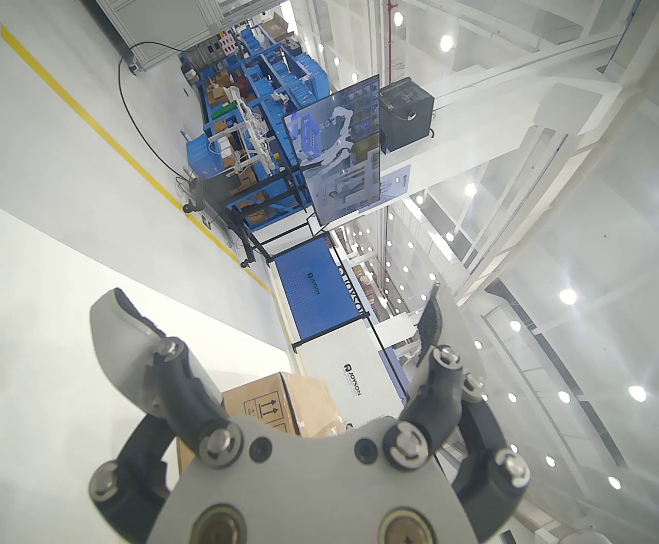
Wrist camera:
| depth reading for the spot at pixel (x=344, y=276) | 3.69 meters. |
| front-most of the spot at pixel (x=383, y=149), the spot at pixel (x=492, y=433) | The spot at pixel (x=492, y=433). |
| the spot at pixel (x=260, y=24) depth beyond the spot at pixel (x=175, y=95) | 1.52 meters. |
